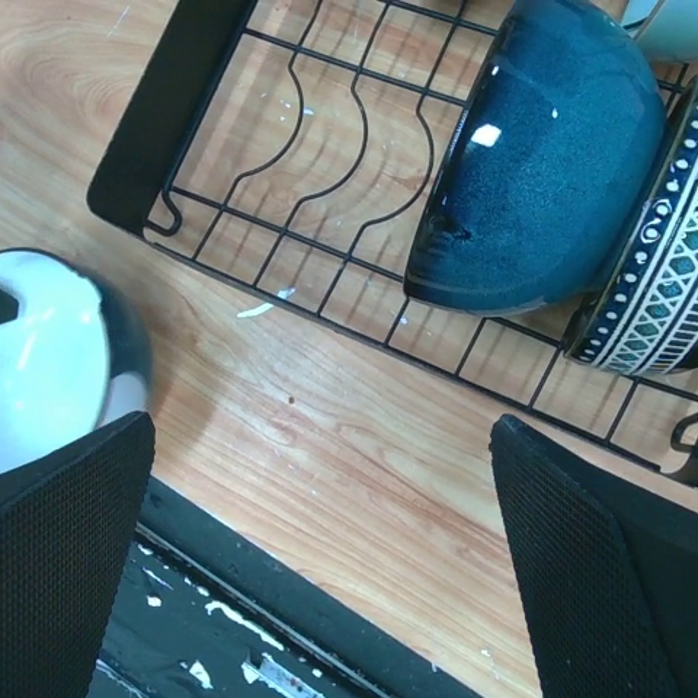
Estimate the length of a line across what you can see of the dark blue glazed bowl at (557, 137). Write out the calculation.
Real span ≈ 6.2 cm
Edge pixels: (455, 131), (635, 204)
Apparent span = √((635 − 455)² + (204 − 131)²) = 194 px
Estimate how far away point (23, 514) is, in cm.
9.0
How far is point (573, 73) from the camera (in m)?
0.181
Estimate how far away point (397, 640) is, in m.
0.305
